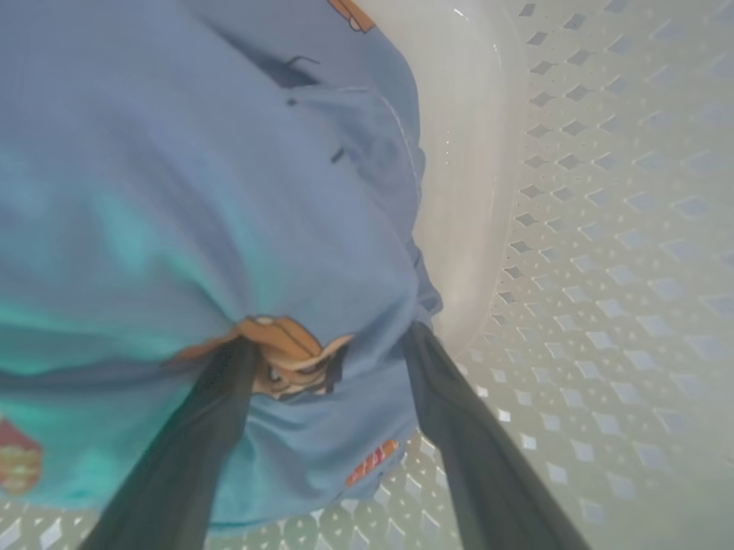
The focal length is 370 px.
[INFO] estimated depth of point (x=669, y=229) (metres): 0.108
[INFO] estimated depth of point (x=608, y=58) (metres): 0.115
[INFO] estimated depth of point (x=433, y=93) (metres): 0.171
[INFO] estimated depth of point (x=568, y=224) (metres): 0.134
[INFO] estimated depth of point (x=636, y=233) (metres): 0.115
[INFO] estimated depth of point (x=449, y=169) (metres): 0.178
